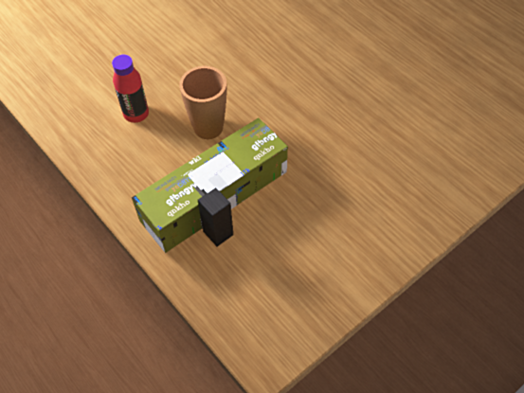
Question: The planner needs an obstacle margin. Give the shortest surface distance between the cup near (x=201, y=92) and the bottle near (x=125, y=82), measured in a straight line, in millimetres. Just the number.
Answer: 70

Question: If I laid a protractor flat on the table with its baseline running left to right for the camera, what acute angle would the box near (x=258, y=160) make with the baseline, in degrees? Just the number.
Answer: 38

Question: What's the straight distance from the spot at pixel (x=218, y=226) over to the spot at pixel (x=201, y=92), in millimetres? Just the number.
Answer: 240

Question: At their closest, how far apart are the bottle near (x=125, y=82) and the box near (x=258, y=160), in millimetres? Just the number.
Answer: 156

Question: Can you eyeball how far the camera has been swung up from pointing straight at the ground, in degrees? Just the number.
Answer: 32

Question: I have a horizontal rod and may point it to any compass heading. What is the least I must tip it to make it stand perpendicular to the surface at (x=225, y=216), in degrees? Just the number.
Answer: 0

